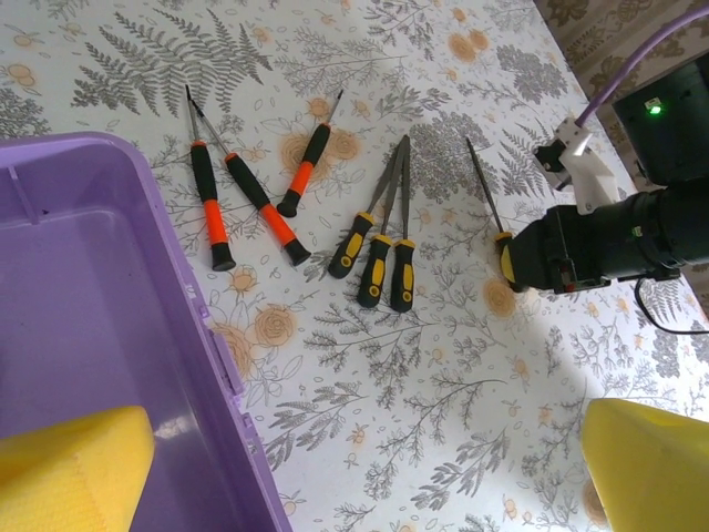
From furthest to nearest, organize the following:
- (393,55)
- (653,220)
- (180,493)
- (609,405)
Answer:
(393,55)
(653,220)
(180,493)
(609,405)

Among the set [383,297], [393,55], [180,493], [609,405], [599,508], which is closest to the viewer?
[609,405]

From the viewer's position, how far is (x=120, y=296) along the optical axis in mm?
259

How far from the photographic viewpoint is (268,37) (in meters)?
0.379

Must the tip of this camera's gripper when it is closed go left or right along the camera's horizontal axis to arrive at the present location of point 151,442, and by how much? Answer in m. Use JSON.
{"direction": "left", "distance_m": 0.048}

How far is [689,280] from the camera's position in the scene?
619 mm

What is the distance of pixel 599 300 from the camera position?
0.480 meters

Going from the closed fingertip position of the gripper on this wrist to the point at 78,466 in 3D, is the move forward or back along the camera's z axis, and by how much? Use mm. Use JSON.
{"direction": "back", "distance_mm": 22}

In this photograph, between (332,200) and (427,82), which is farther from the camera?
(427,82)

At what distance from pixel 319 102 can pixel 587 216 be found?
0.794 feet

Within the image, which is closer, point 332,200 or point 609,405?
point 609,405

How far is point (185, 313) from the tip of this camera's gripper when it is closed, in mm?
154

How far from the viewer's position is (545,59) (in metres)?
0.595

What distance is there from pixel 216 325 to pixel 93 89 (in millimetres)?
183

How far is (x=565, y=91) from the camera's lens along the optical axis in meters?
0.592

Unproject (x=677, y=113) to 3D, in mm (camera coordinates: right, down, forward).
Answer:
(183, -88, 245)

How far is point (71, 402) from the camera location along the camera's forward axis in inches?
9.13

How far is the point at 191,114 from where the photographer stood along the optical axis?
0.316 m

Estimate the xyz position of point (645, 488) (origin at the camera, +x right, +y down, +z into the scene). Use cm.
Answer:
(5.0, 3.8, 7.4)

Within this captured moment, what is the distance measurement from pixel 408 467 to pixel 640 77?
619 millimetres

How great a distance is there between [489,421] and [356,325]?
0.142 meters

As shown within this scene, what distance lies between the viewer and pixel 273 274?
0.312 meters

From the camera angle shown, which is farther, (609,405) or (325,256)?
(325,256)

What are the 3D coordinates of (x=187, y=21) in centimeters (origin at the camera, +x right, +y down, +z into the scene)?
(-13.8, -19.8, 34.5)

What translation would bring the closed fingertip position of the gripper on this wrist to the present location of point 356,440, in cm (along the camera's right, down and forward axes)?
(-0.3, 8.7, 20.8)

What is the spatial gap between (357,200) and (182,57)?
0.578 ft

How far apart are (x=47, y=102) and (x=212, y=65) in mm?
120
